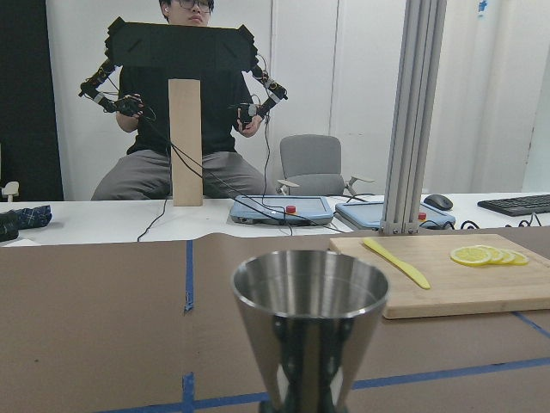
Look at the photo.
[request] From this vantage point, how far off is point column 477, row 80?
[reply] roughly 254.3 centimeters
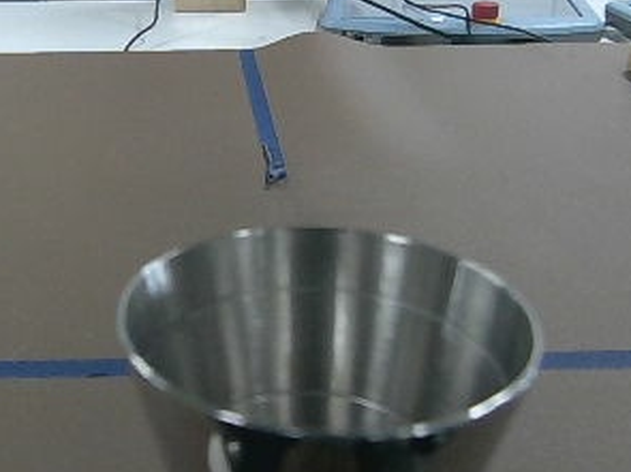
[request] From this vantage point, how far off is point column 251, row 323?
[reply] roughly 14.1 centimeters
